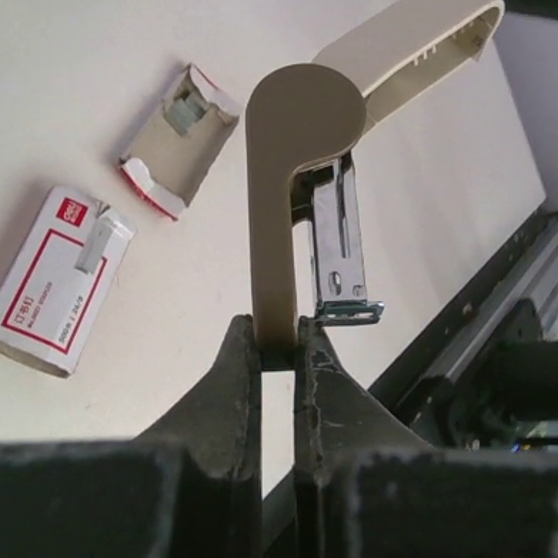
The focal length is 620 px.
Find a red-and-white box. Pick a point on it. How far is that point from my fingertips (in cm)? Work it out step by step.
Where the fingertips would meet: pixel (281, 332), depth ≈ 14.9 cm
Red-and-white box: pixel (34, 327), depth ≈ 22.3 cm
Ahead = object depth − fingertip depth = 22.3 − 14.9 = 7.4 cm
Right of the fingertips ≈ -9.1 cm
Down from the fingertips ≈ 0.7 cm
Distance = √(ahead² + right² + down²) = √(7.4² + (-9.1)² + 0.7²) = 11.7 cm
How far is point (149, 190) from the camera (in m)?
0.283
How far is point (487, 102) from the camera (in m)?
0.606
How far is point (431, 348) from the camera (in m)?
0.452
